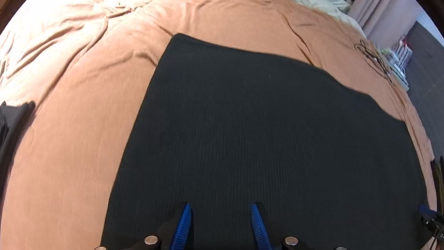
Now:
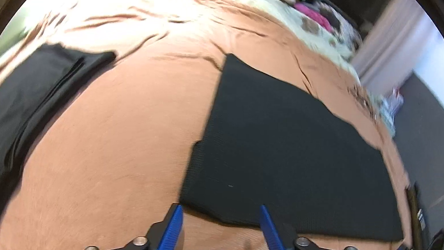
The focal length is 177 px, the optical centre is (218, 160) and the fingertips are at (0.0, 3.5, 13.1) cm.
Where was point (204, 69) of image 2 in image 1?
[132, 75]
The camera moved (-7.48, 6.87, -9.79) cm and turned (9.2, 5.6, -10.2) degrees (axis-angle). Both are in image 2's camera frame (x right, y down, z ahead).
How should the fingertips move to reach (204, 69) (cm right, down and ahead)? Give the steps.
Match in image 1: (132, 75)
Lens distortion: too large to triangulate
Depth by eye ≈ 27.4 cm
Right of the camera ≈ -2.4 cm
Down from the camera ≈ -15.5 cm
Offset = (right, down, depth) - fingertips = (-2.4, -15.5, 27.4) - (0.0, 3.5, 13.1) = (-2.4, -19.0, 14.3) cm
Is that point where the fingertips would close? no
